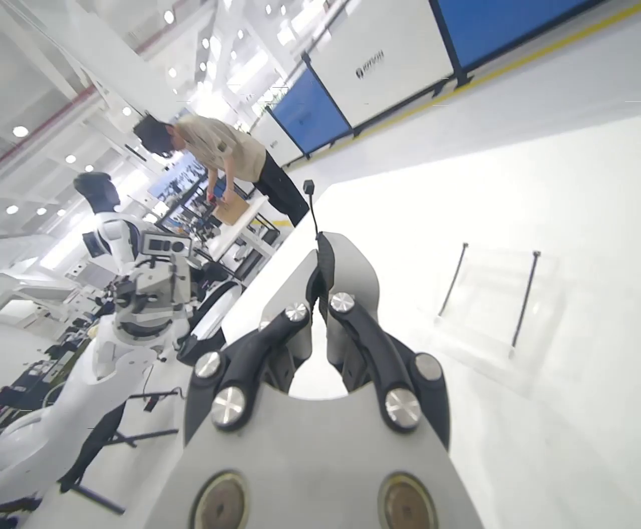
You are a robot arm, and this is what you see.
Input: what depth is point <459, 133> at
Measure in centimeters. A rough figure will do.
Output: 157 cm
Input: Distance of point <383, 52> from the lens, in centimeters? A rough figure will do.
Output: 206 cm
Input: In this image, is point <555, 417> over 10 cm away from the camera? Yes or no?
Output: yes
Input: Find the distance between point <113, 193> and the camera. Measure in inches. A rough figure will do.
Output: 55 in
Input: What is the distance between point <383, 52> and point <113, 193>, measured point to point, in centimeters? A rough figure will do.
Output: 247 cm
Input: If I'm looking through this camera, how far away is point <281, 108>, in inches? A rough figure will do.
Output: 127 in
